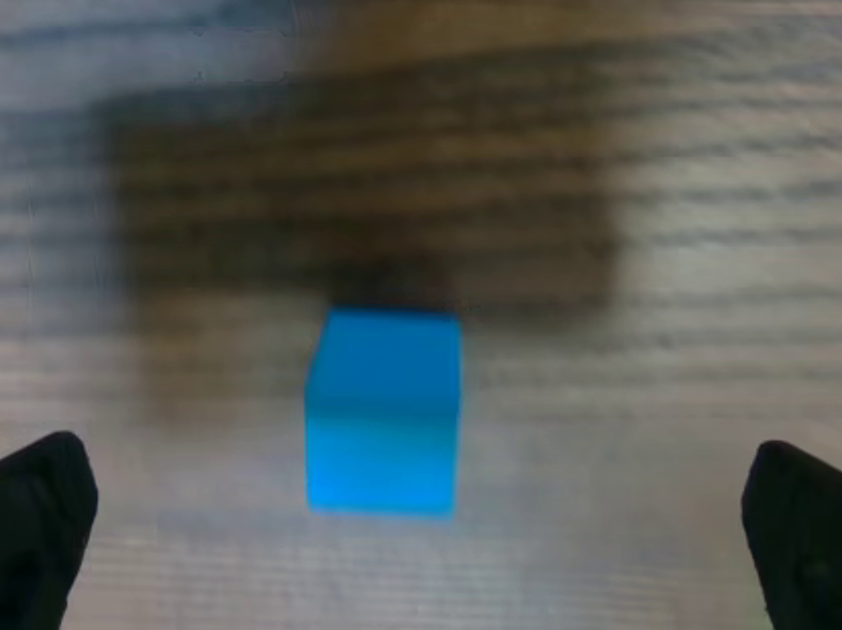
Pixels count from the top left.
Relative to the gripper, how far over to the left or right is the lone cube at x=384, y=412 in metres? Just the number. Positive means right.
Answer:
-0.005
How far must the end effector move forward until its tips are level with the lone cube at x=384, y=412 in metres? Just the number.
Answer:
0.011
